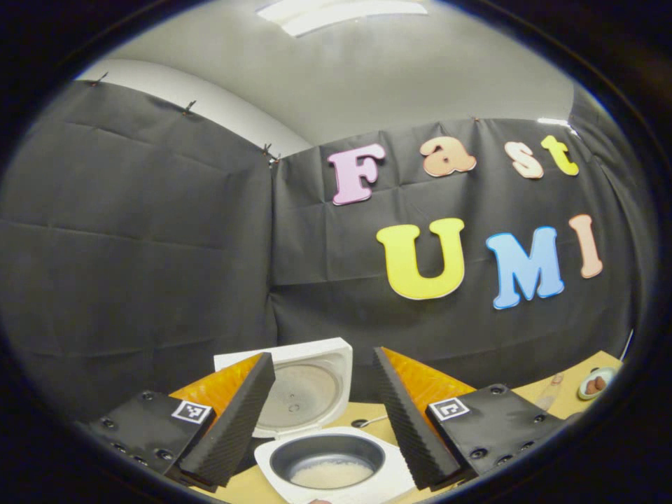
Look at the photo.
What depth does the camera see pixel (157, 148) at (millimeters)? 591 millimetres
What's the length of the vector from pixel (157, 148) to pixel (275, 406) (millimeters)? 1053 millimetres
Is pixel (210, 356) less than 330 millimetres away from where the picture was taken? Nope
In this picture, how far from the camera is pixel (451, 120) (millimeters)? 886 millimetres
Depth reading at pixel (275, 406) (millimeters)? 310 millimetres
